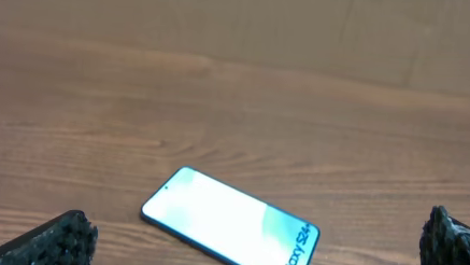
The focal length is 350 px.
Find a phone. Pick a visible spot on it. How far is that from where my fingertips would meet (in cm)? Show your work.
Where the fingertips would meet: pixel (258, 230), depth ≈ 9.5 cm
Phone: pixel (257, 238), depth ≈ 31.2 cm
Forward = object depth - fingertip depth = 31.2 - 9.5 = 21.7 cm
Right of the fingertips ≈ -0.3 cm
Down from the fingertips ≈ 8.4 cm
Total distance = √(forward² + right² + down²) = √(21.7² + (-0.3)² + 8.4²) = 23.3 cm
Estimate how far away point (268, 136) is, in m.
0.463
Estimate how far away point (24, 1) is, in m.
0.590
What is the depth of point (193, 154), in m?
0.407
